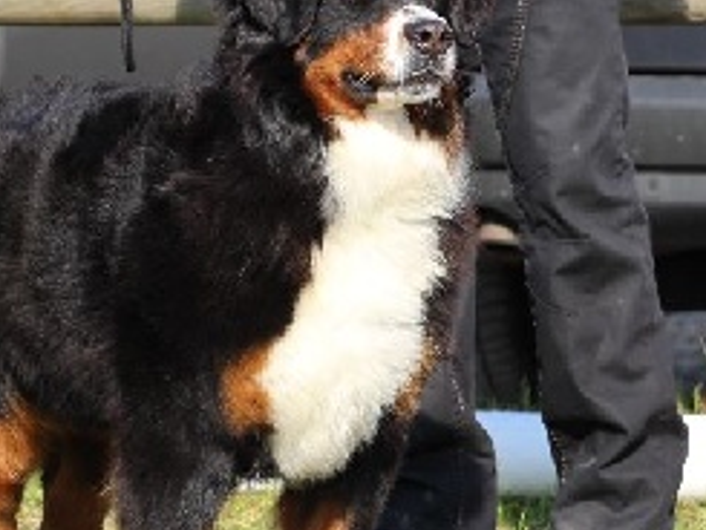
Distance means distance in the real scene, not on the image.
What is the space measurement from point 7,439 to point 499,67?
116cm

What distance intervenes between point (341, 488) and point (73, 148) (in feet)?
2.36

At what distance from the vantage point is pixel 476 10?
30.0 ft

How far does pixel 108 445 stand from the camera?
30.9 ft

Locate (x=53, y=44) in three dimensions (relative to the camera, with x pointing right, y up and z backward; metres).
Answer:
(-0.81, 0.59, -15.60)

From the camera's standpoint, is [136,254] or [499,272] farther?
[499,272]

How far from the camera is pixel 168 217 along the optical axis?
29.2ft

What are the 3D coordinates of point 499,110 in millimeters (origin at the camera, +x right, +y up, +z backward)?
(256, 268, -10060)

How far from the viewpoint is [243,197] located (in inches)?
347

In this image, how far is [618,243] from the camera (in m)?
10.1

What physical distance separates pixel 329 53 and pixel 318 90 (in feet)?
0.26

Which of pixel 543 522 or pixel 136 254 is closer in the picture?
pixel 136 254

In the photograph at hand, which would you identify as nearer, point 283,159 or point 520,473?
point 283,159

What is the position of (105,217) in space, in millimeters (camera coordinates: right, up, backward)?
(-389, 75, -9085)

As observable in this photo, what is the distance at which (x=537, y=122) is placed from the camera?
9.98 meters

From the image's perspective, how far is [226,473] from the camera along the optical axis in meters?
8.84

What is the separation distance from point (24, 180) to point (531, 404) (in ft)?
14.0

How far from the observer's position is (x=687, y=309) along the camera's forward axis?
14442 mm

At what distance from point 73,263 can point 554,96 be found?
3.86 feet

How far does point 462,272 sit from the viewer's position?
30.1ft

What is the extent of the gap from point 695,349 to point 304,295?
4.78 m
